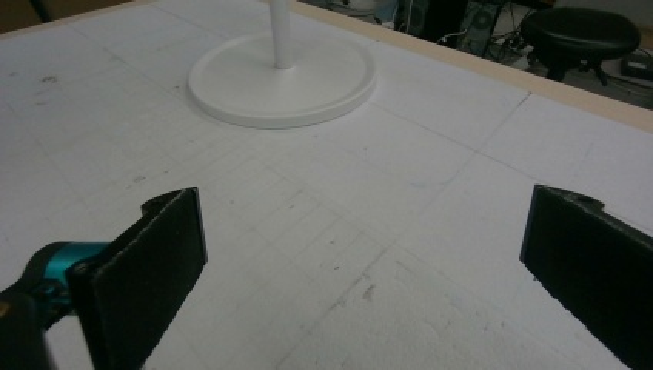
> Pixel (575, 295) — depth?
7cm
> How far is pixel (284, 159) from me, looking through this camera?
28cm
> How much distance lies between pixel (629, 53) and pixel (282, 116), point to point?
111cm
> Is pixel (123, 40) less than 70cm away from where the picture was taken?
yep
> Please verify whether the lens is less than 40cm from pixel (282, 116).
yep
